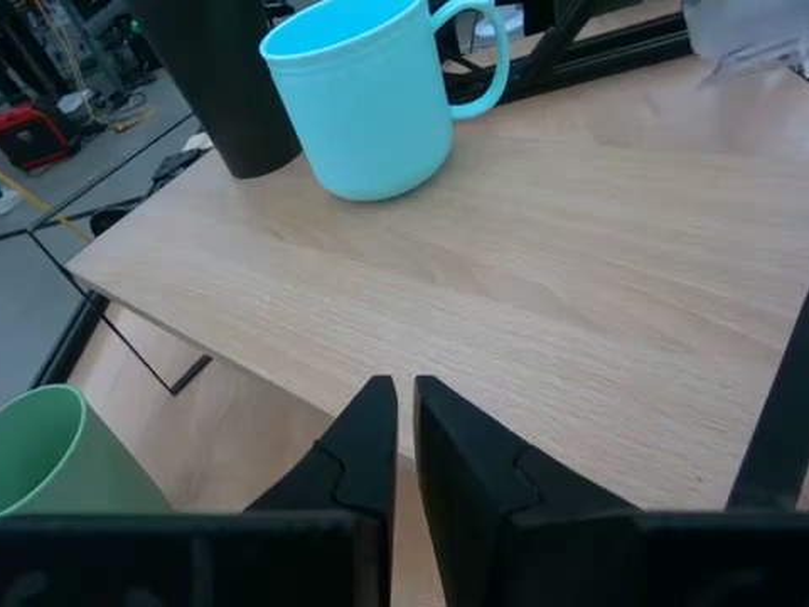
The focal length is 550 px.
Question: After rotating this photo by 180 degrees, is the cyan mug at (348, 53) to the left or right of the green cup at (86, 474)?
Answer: left

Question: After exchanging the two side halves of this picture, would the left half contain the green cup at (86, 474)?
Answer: no

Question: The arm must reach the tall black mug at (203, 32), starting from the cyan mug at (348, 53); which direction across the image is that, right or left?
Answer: left

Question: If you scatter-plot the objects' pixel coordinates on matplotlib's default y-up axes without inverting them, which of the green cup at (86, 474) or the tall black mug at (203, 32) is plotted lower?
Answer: the tall black mug

